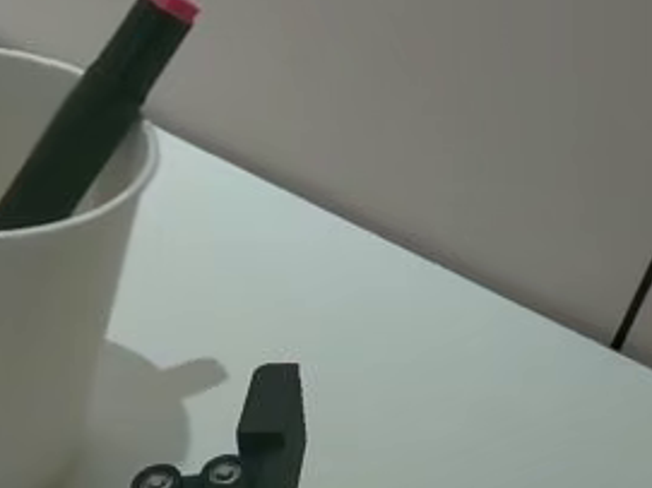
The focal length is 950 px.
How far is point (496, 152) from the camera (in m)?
0.404
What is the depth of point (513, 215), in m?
0.414
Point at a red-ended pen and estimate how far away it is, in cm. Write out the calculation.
Location: (102, 106)
Endpoints: (65, 98), (122, 138)
Size in the image = sqrt((122 - 65)^2 + (138 - 98)^2) = 70 px
Real size ≈ 1.7 cm
Depth = focal length * real size / size in the image = 950 * 1.7 / 70 = 23.1 cm
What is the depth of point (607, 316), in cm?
41.7
